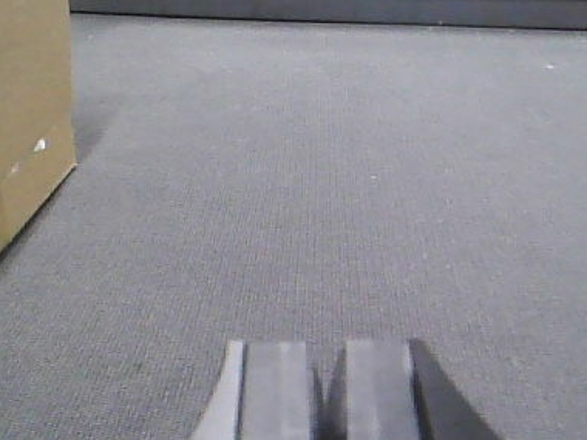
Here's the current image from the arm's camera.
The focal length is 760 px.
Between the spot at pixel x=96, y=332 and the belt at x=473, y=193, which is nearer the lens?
the spot at pixel x=96, y=332
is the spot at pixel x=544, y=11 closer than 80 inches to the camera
yes
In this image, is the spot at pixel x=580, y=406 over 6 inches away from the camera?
yes
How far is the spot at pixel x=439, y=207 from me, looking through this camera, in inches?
19.6 inches
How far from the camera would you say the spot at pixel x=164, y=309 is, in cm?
38.7 centimetres
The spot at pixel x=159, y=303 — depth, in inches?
15.5 inches
